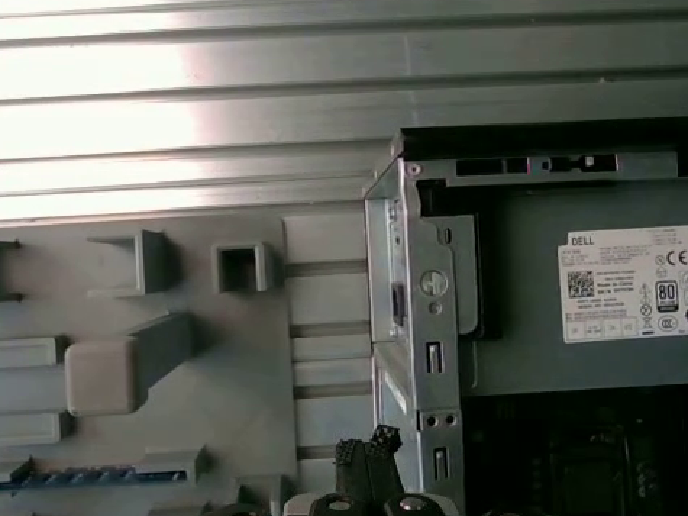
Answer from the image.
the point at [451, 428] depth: 208 millimetres
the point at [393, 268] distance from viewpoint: 353 millimetres
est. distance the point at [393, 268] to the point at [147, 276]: 147 millimetres
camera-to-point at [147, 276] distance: 333 millimetres
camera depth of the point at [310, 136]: 376 millimetres
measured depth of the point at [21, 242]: 363 millimetres
